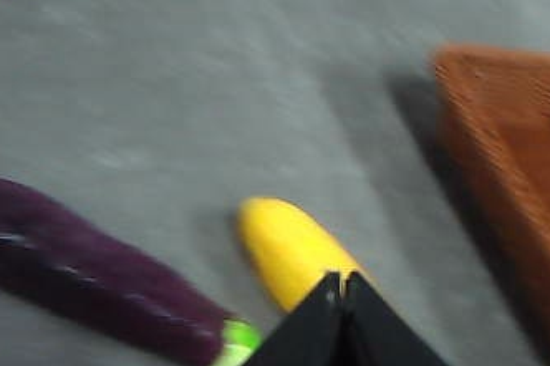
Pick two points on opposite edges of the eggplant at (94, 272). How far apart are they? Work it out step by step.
True size ~ 4.0 cm
Edges: (72, 319), (112, 237)
Size in the image = sqrt((112 - 72)**2 + (319 - 237)**2) = 91 px
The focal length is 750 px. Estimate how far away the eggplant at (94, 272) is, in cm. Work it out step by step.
Depth = focal length * true size / size in the image = 750 * 4.0 / 91 = 33.0 cm
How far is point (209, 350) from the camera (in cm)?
33.5
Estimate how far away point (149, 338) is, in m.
0.34
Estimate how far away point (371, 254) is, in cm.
45.9
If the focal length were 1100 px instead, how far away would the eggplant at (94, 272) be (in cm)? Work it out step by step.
Depth = focal length * true size / size in the image = 1100 * 4.0 / 91 = 48.4 cm
